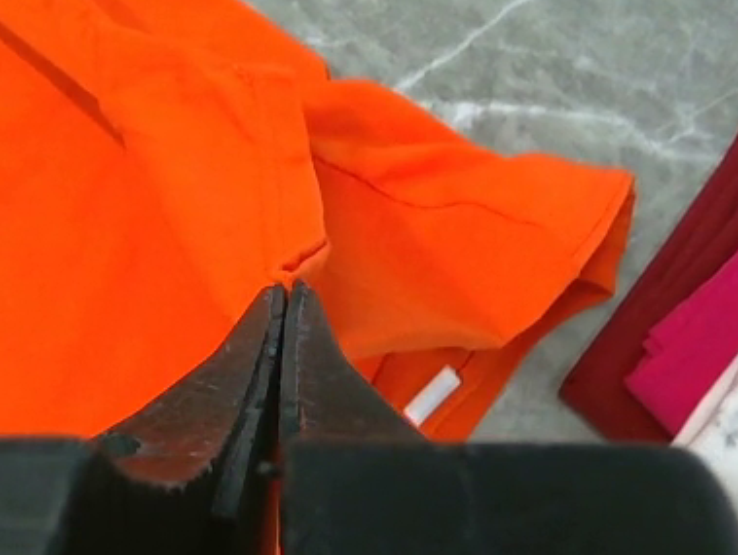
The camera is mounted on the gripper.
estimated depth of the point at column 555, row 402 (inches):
13.7
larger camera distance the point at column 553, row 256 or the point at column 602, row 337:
point at column 602, row 337
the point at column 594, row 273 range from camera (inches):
13.5
